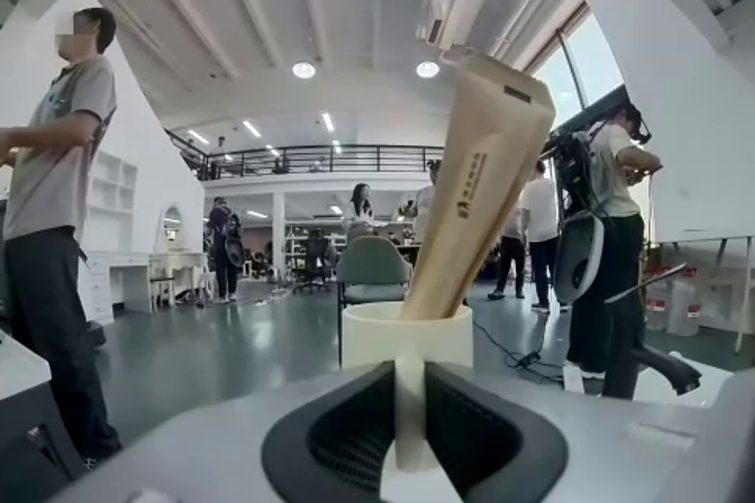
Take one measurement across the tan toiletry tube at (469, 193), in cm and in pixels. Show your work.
Physical span ≈ 3.6 cm
Edge pixels: (436, 185), (513, 204)
Span in pixels = √((513 − 436)² + (204 − 185)²) = 79 px
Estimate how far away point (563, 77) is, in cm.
332.2
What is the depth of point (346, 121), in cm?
620.0
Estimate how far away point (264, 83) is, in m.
5.239
